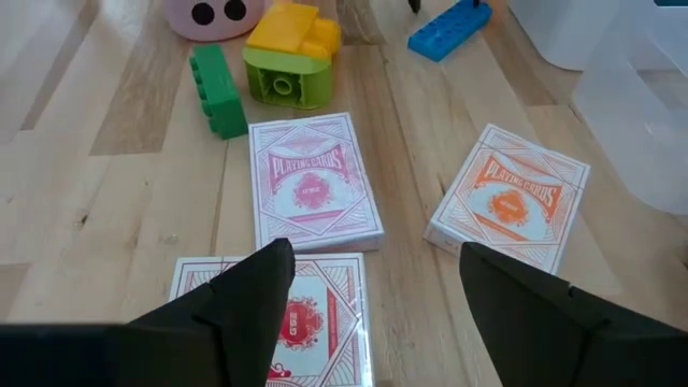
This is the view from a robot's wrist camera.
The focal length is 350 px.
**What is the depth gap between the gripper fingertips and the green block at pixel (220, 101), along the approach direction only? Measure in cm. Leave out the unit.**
12.5

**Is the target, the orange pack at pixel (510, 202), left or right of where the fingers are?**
right

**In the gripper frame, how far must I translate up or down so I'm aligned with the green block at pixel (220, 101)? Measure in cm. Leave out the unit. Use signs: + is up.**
3.4

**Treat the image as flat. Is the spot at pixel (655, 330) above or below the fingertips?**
Below

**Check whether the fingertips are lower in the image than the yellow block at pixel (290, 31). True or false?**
True

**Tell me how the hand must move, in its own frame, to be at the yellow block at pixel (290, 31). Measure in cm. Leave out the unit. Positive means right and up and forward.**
(-5.0, 7.8, 18.6)

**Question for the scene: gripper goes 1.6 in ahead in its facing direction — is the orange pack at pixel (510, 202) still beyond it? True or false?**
True

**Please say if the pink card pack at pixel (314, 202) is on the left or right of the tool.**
left

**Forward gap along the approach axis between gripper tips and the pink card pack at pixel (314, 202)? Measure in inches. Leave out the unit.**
3.2

